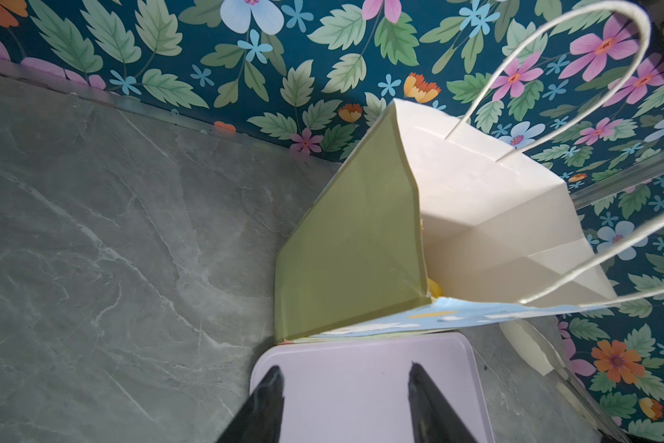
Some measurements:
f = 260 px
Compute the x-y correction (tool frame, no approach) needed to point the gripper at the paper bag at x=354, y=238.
Roughly 0.6 cm to the right and 0.7 cm up.
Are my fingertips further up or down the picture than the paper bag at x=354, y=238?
In the picture, the fingertips appear further down.
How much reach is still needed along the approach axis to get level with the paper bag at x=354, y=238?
I'd say 9.1 cm.
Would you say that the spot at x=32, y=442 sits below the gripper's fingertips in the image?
Yes.
